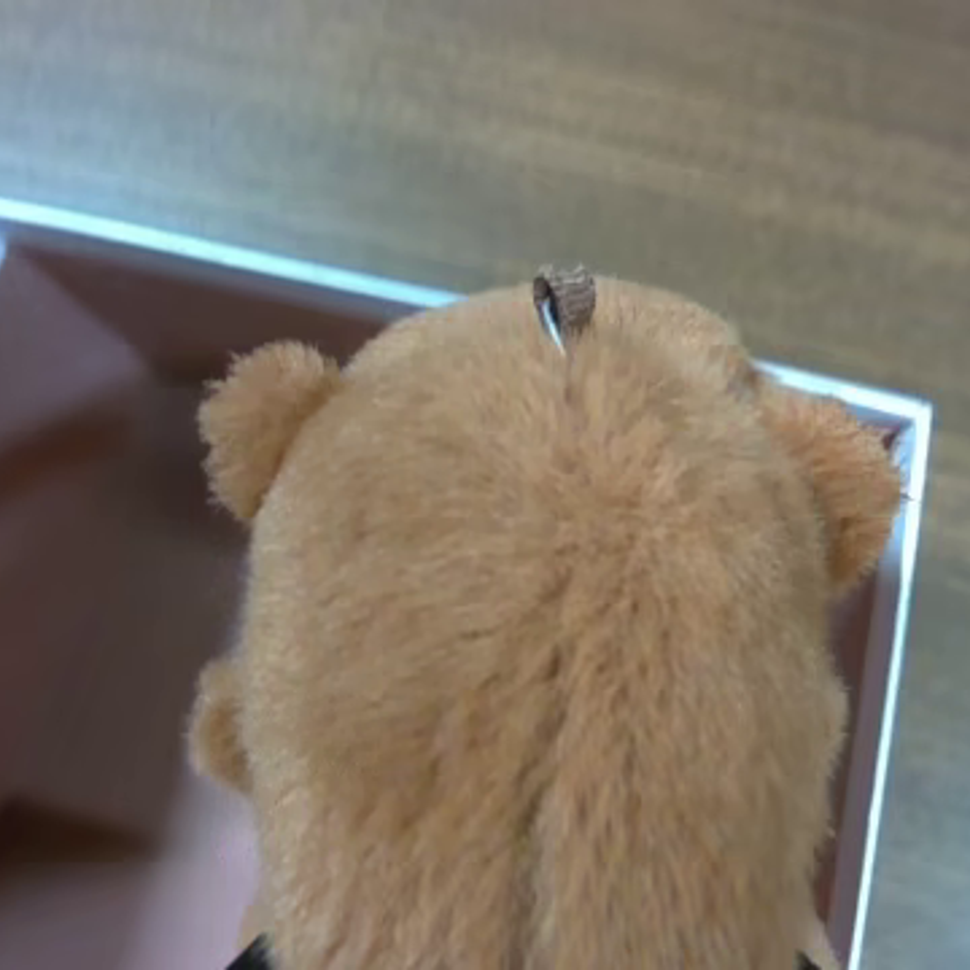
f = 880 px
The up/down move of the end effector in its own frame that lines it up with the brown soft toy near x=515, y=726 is 25 millimetres up.
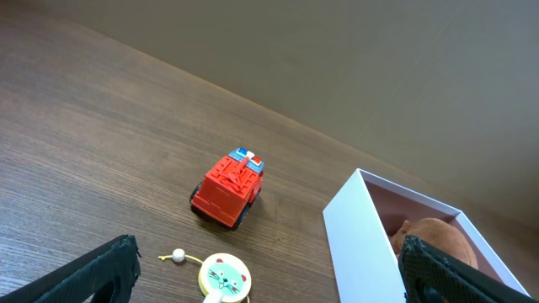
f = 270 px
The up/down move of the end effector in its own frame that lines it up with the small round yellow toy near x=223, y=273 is 144 millimetres down.
